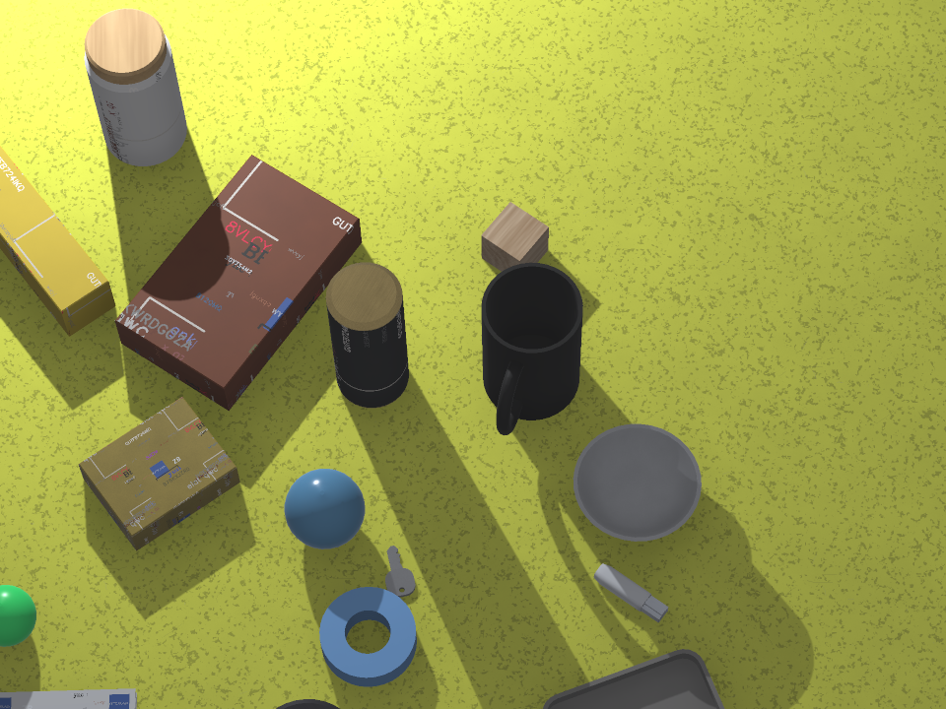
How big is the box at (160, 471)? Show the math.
True size ≈ 9.2 cm
Edge pixels: (105, 508), (213, 437)
Size in pixels = √((213 - 105)² + (508 - 437)²) = 129 px
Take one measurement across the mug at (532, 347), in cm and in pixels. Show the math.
True size ≈ 6.9 cm
Edge pixels: (482, 349), (580, 347)
Size in pixels = √((580 - 482)² + (349 - 347)²) = 98 px
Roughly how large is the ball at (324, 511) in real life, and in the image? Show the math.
True size ≈ 5.6 cm
Edge pixels: (324, 469), (324, 548)
Size in pixels = 548 - 469 = 79 px
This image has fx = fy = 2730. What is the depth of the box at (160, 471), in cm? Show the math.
Distance from the camera = focal length · true size / size in pixels = 2730 · 9.2 / 129 = 194.7 cm
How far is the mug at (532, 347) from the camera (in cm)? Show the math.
Distance from the camera = focal length · true size / size in pixels = 2730 · 6.9 / 98 = 192.2 cm
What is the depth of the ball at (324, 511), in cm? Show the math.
Distance from the camera = focal length · true size / size in pixels = 2730 · 5.6 / 79 = 193.5 cm
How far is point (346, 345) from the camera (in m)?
1.897
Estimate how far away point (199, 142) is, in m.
2.087
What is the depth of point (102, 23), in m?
1.979
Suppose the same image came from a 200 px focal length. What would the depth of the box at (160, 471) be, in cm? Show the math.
Distance from the camera = focal length · true size / size in pixels = 200 · 9.2 / 129 = 14.3 cm
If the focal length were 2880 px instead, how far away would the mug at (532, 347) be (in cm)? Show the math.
Distance from the camera = focal length · true size / size in pixels = 2880 · 6.9 / 98 = 202.8 cm
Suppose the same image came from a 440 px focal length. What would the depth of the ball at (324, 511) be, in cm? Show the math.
Distance from the camera = focal length · true size / size in pixels = 440 · 5.6 / 79 = 31.2 cm
